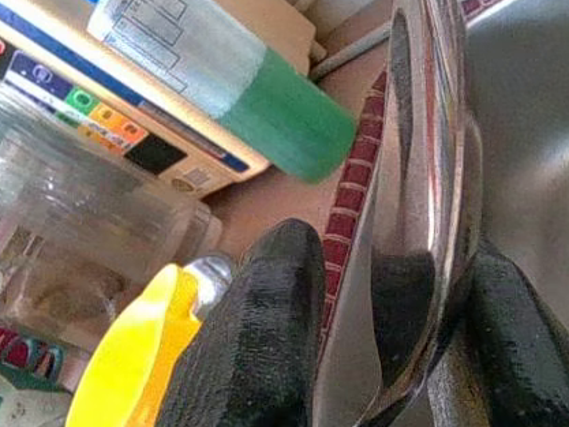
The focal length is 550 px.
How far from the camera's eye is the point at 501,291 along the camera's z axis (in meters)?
0.069

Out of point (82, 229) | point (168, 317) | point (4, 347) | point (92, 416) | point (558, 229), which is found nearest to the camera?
point (168, 317)

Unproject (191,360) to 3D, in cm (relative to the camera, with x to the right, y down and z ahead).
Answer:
(-1.1, 1.8, 6.7)

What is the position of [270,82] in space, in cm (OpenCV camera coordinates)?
(-0.8, -7.8, 32.5)

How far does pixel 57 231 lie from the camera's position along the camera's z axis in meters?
0.437

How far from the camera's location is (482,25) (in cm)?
33.0

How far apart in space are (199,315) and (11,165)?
0.191 metres

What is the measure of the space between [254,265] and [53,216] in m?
0.390

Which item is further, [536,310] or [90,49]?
[90,49]

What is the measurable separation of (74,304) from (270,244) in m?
0.413

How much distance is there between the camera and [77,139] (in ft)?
1.363

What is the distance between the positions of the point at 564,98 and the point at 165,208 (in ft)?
0.999

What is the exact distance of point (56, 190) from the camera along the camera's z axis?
417 mm

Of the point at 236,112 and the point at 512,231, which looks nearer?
the point at 236,112

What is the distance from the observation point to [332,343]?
29.4cm

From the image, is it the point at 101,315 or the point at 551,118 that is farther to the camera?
the point at 101,315

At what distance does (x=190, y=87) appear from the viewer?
1.050 ft

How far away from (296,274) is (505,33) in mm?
312

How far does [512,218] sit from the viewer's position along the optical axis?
389mm

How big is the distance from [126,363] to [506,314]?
317 mm

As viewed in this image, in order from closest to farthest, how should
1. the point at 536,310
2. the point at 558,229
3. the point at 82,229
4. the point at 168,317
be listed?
the point at 536,310, the point at 168,317, the point at 558,229, the point at 82,229

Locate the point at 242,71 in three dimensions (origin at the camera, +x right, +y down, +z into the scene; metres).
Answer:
(-0.024, -0.082, 0.317)

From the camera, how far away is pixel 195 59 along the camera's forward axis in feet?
1.012
